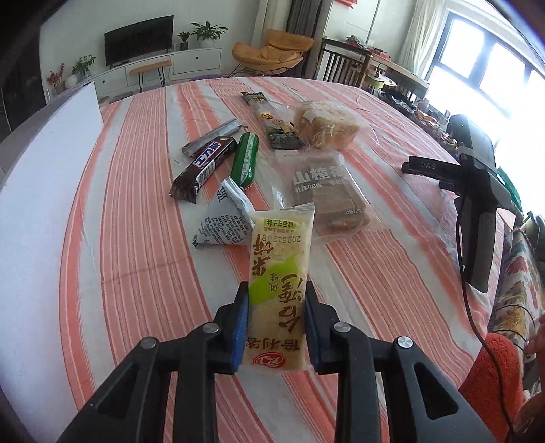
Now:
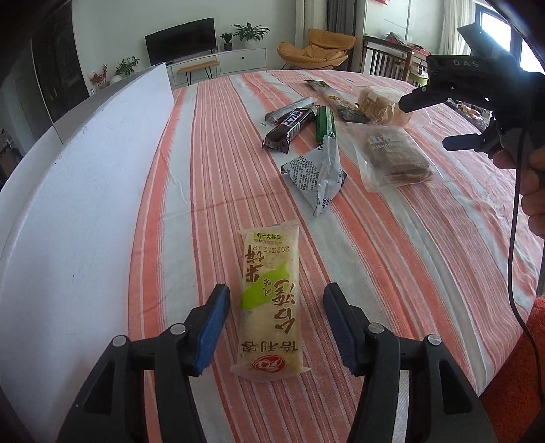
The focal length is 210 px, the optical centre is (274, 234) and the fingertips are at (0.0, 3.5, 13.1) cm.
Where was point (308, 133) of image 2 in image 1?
[226, 168]
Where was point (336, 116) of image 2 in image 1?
[262, 143]
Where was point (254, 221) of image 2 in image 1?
[155, 297]
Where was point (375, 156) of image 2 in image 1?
[298, 201]
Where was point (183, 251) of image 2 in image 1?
[98, 328]
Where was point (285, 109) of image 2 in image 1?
[204, 138]
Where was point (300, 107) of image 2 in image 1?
[221, 134]
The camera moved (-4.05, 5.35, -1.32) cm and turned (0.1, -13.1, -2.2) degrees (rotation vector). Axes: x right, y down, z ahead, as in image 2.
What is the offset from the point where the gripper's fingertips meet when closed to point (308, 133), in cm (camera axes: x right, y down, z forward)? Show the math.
Match in image 1: (226, 168)
Lens distortion: too large to triangulate
Depth: about 23.3 cm
Right of the camera: about 4.1 cm
Down from the camera: about -12.3 cm
Offset = (right, down, depth) - fingertips = (4.1, -12.3, 23.3) - (0.0, 3.5, 13.1) = (4.1, -15.8, 10.2) cm
Between the fingers? no
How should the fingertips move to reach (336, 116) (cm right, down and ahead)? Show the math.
Match in image 1: (262, 143)
Lens distortion: too large to triangulate
Depth: about 26.4 cm
Right of the camera: about 9.0 cm
Down from the camera: about -17.2 cm
Offset = (right, down, depth) - fingertips = (9.0, -17.2, 26.4) - (0.0, 3.5, 13.1) = (9.0, -20.7, 13.3) cm
Between the fingers? no
